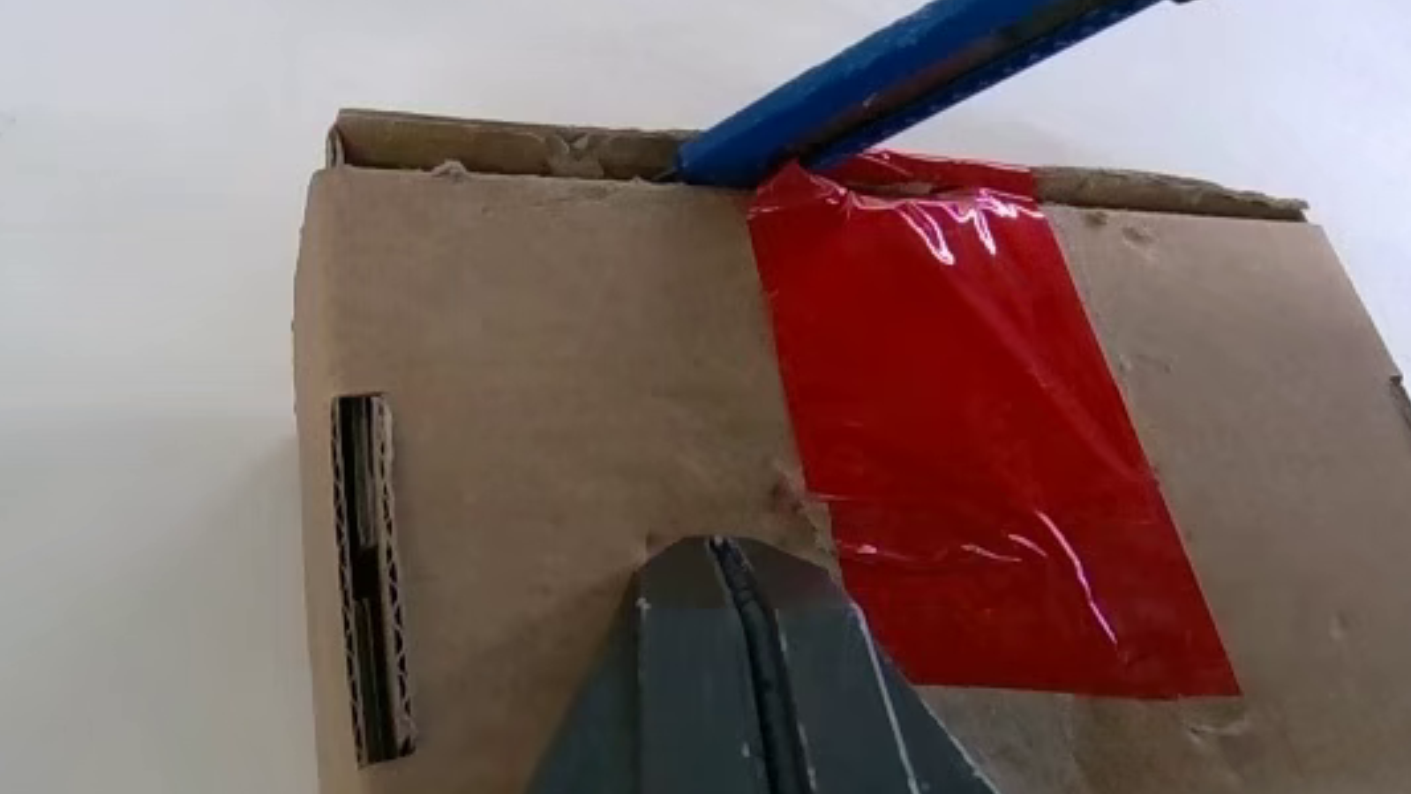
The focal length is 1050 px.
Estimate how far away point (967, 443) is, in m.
0.117
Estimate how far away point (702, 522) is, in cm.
10.4
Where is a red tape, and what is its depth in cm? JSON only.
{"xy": [1012, 559], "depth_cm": 11.2}
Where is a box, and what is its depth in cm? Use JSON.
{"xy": [541, 308], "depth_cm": 10.9}
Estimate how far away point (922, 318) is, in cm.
12.2
